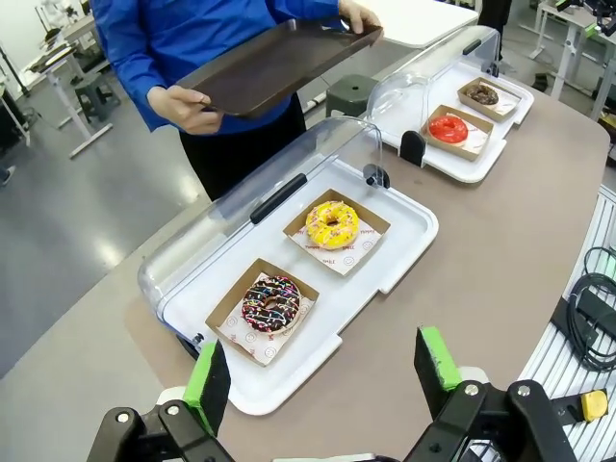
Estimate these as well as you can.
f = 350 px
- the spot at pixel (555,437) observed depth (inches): 2.5
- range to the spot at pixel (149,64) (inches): 24.1
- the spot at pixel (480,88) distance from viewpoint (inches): 30.8
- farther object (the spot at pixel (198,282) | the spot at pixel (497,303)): spot at pixel (198,282)
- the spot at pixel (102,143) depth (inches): 104.0
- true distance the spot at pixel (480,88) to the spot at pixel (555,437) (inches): 36.7
